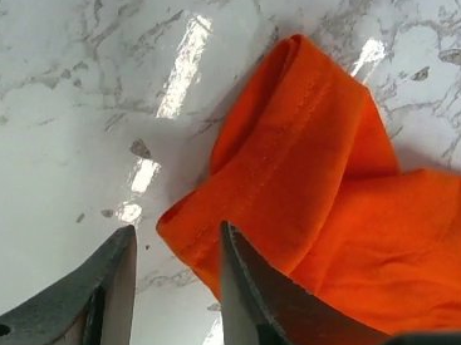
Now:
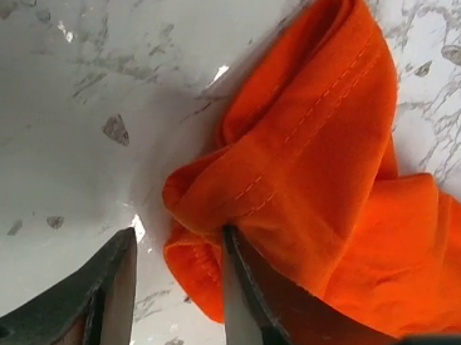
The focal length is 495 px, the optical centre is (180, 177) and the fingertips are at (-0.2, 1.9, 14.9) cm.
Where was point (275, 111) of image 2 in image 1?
[255, 134]
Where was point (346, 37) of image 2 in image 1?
[296, 74]
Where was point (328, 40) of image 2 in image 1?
[283, 78]
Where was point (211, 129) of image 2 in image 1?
[215, 143]
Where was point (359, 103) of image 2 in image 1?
[319, 124]
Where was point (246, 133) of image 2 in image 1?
[231, 158]
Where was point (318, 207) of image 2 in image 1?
[288, 212]
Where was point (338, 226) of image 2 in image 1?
[302, 227]
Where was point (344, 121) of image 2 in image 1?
[309, 139]
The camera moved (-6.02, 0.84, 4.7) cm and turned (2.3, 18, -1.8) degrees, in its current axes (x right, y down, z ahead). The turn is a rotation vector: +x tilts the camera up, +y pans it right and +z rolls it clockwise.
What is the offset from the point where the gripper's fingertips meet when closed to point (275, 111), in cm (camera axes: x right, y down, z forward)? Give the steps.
Same point in image 1: (255, 134)
Lens distortion: small
With the camera's turn undone = (255, 134) rotated by (-2.3, -18, 1.8) degrees = (99, 154)
Disparity in x = 99 - 275 = -176 px
Pixels from centre = 99 - 180 = -81 px
Depth = (focal length * move right - pixels from centre * move ahead) / disparity = (495 * (-6.02) - (-81) * 4.7) / (-176) = (-2979.9 - (-380.7)) / (-176) = -2599.2 / (-176) = 14.8 cm
Right of the camera = (x - centre x) * depth / focal length = (275 - 180) * 14.8 / 495 = 2.8 cm
Down from the camera = (y - centre y) * depth / focal length = (111 - 177) * 14.8 / 495 = -2.0 cm
From the fingertips = (right, down, depth) - fingertips = (2.8, -2.0, 14.8) - (-0.2, 1.9, 14.9) = (3.0, -3.9, -0.1) cm
Between the fingers? no
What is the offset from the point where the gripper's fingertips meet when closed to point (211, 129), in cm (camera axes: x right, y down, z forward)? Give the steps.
Same point in image 1: (215, 143)
Lens distortion: small
With the camera's turn undone = (215, 143) rotated by (-2.3, -18, 1.8) degrees = (58, 161)
Disparity in x = 58 - 211 = -153 px
Pixels from centre = 58 - 180 = -122 px
Depth = (focal length * move right - pixels from centre * move ahead) / disparity = (495 * (-6.02) - (-122) * 4.7) / (-153) = (-2979.9 - (-573.4)) / (-153) = -2406.5 / (-153) = 15.7 cm
Right of the camera = (x - centre x) * depth / focal length = (211 - 180) * 15.7 / 495 = 1.0 cm
Down from the camera = (y - centre y) * depth / focal length = (129 - 177) * 15.7 / 495 = -1.5 cm
From the fingertips = (right, down, depth) - fingertips = (1.0, -1.5, 15.7) - (-0.2, 1.9, 14.9) = (1.2, -3.4, 0.8) cm
Between the fingers? no
